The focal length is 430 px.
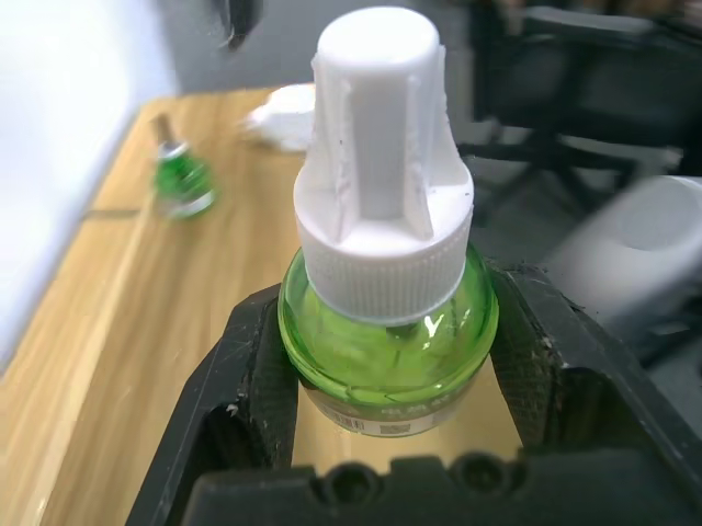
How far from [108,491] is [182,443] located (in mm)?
205

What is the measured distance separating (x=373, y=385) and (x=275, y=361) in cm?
1.8

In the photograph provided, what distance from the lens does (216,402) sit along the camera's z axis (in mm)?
63

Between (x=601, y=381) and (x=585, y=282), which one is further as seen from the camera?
(x=585, y=282)

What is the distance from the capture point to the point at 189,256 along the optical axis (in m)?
0.332

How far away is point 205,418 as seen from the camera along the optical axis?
6.2 centimetres

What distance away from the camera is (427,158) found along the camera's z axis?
0.062 metres

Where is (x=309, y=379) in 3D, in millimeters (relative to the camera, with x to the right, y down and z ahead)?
(-7, 20, 75)

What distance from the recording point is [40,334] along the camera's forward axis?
281 mm

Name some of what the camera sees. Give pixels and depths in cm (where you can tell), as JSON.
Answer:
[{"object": "new liquid bottle", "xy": [385, 341]}, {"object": "tall white ribbed cap", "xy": [378, 175], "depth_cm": 6.0}]

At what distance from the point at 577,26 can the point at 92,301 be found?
3.040 feet

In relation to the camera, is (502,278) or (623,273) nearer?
(502,278)

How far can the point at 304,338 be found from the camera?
0.076 m

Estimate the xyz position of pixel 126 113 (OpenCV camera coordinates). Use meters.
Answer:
(-0.255, -0.172, 0.490)

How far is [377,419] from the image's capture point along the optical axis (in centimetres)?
7.6

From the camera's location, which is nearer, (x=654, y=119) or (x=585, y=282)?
(x=585, y=282)

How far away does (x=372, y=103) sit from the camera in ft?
0.191
